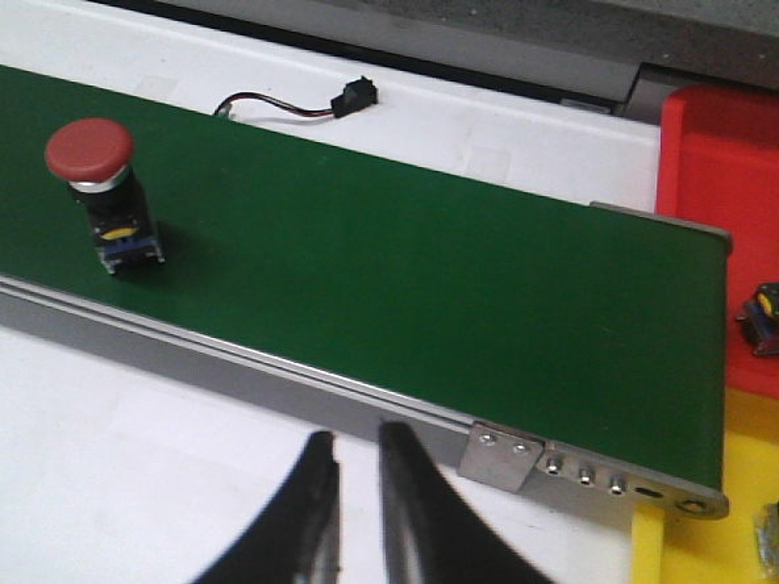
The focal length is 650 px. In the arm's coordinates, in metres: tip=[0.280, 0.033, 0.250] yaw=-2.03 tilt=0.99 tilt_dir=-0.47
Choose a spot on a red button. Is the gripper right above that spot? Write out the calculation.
Red button: at (100, 190)
Going straight down, the gripper lands: below the picture
Gap right in the picture: about -0.115 m
Gap up in the picture: about 0.167 m
Picture right, in the arm's axes = (cos(yaw), sin(yaw)) = (cos(-2.03), sin(-2.03)) = (-0.443, -0.896)
Picture up, in the arm's axes = (-sin(yaw), cos(yaw)) = (0.896, -0.443)
Move = gap right * picture right + gap up * picture up = -0.115 * (-0.443, -0.896) + 0.167 * (0.896, -0.443) = (0.201, 0.029) m
Target = tip + move = (0.280, 0.033) + (0.201, 0.029) = (0.481, 0.062) m
Length of the move = sqrt(0.201^2 + 0.029^2) = 0.203 m
Lined up (within 0.02 m)? 0.203 >= 0.02, so no
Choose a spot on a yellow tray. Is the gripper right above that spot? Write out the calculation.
Yellow tray: at (695, 579)
Going straight down, the gripper lands: below the picture
Gap right in the picture: about 0.165 m
Gap up in the picture: about 0.035 m
Picture right, in the arm's axes = (cos(yaw), sin(yaw)) = (cos(-2.03), sin(-2.03)) = (-0.443, -0.896)
Picture up, in the arm's axes = (-sin(yaw), cos(yaw)) = (0.896, -0.443)
Move = gap right * picture right + gap up * picture up = 0.165 * (-0.443, -0.896) + 0.035 * (0.896, -0.443) = (-0.042, -0.163) m
Target = tip + move = (0.280, 0.033) + (-0.042, -0.163) = (0.238, -0.130) m
Length of the move = sqrt((-0.042)^2 + (-0.163)^2) = 0.168 m
Lined up (within 0.02 m)? 0.168 >= 0.02, so no
